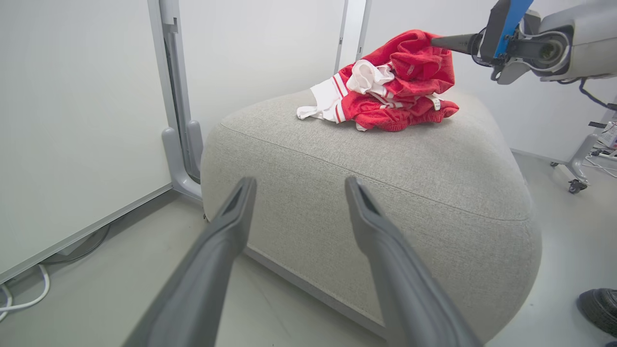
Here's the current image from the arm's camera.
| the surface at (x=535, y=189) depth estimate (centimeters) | 96.8 |
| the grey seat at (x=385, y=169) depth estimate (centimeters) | 31.0 |
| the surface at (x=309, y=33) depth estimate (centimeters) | 107.8 |
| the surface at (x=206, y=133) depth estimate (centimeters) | 74.8 |
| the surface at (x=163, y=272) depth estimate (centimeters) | 52.1 |
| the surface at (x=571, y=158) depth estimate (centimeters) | 109.1 |
